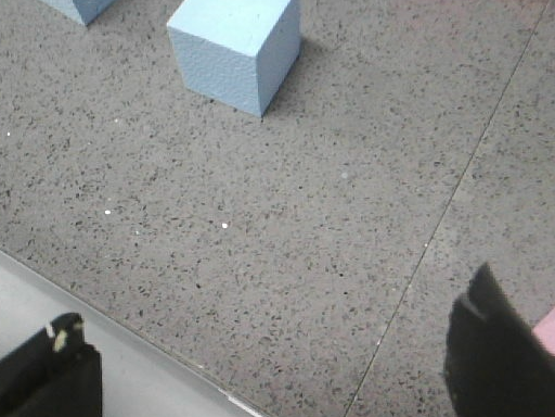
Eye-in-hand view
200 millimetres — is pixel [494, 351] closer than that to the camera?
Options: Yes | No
Yes
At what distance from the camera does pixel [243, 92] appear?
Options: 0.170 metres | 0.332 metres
0.332 metres
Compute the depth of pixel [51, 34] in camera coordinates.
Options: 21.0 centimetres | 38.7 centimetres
38.7 centimetres
